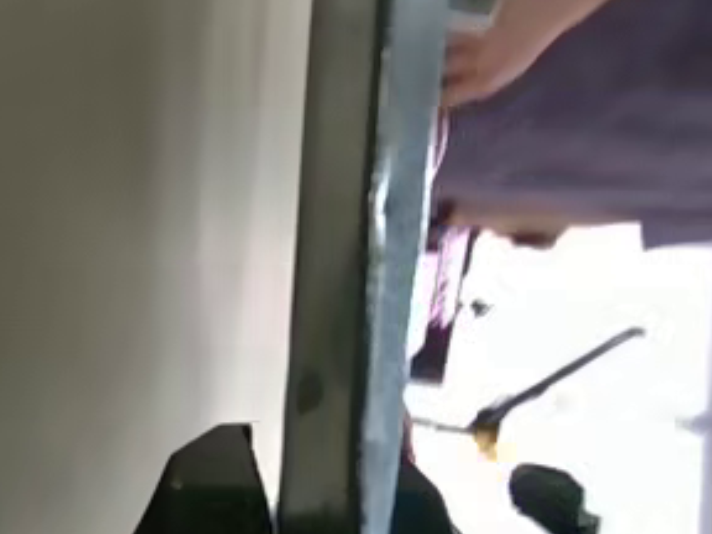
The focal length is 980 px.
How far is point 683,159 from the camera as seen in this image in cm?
98.7

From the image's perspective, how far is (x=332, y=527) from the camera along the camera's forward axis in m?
0.063

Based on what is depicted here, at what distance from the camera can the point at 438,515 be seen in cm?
7.3

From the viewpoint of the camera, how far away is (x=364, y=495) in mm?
63

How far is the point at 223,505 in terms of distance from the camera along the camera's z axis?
0.072m

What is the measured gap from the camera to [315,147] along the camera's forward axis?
0.065 m
